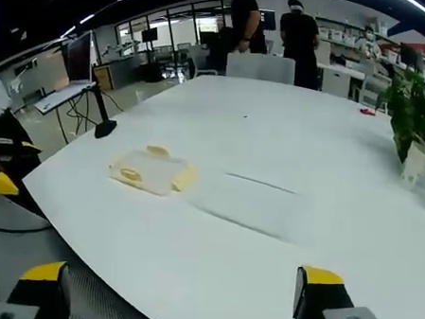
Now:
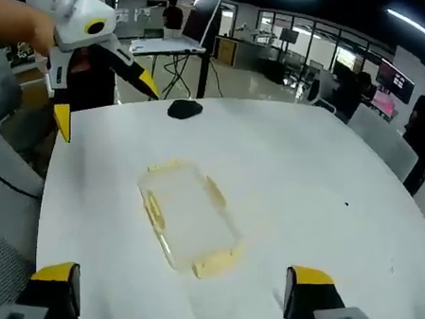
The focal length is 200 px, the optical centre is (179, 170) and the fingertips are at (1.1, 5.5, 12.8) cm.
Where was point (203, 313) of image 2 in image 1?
[203, 206]
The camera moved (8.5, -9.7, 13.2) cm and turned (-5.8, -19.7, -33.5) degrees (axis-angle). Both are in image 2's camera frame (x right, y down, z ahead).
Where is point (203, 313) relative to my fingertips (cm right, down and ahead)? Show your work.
Same point in image 1: (203, 206)
Lens distortion: too large to triangulate
Depth: about 18.5 cm
Right of the camera: about 2.7 cm
Down from the camera: about 16.3 cm
From the fingertips = (right, down, depth) - fingertips = (2.7, 16.3, 18.5) - (1.1, 5.5, 12.8) = (1.6, 10.8, 5.7) cm
Is that point where the fingertips would close? no
